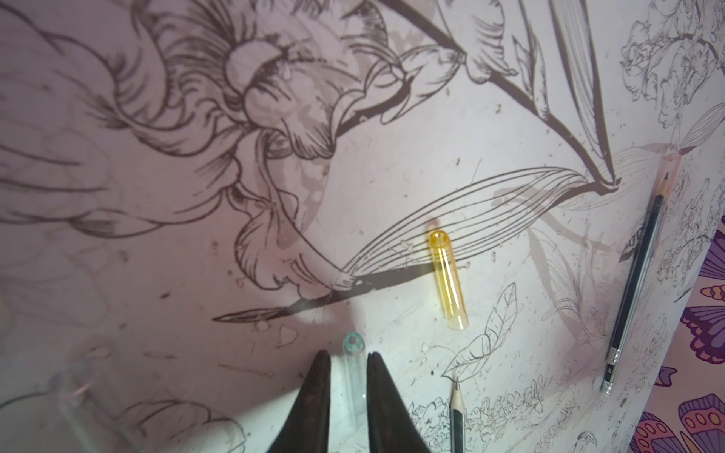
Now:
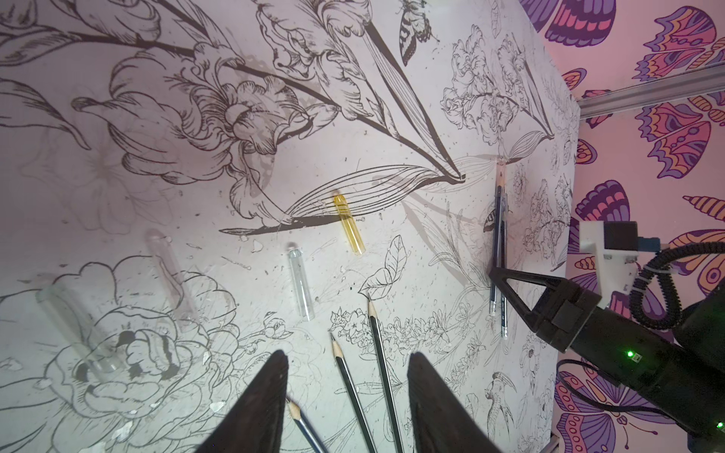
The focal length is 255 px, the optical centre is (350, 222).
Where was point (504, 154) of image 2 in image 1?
[676, 142]
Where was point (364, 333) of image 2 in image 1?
[440, 427]
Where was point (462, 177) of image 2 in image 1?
[617, 182]
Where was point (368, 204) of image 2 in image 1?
[479, 239]
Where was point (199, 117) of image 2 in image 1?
[161, 74]
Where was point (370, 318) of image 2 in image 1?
[454, 412]
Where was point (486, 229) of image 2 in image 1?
[623, 258]
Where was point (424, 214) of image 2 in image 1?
[554, 247]
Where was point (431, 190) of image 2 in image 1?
[572, 207]
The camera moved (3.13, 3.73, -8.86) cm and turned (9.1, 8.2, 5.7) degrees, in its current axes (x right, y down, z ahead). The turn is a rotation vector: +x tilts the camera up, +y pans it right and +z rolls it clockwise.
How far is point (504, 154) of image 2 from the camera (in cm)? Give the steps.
In image 1: (676, 142)
Lens distortion: small
With the camera's turn undone = (676, 142) rotated by (-9.1, -8.2, -5.7) degrees = (579, 168)
Shift in x = 579 - 504 = 75 px
Pixels from centre = 579 - 350 = 229 px
Depth = (focal length * move right - pixels from centre * move ahead) / shift = (255 * 3.13 - 229 * (-8.86)) / 75 = (798.15 - (-2028.94)) / 75 = 2827.09 / 75 = 37.7 cm
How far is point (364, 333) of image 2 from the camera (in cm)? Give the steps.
In image 1: (440, 427)
Lens distortion: small, but non-square pixels can throw off triangulation
Depth by eye ~ 22.3 cm
